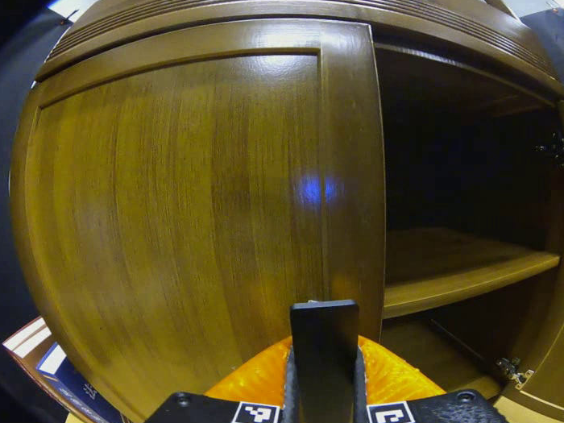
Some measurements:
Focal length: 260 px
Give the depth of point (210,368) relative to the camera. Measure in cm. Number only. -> 15.1
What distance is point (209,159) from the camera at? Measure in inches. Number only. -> 5.3
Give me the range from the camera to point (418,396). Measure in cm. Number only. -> 6.0
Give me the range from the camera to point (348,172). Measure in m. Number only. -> 0.128
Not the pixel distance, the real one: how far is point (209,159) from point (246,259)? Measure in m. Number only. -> 0.066
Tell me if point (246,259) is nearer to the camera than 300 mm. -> yes
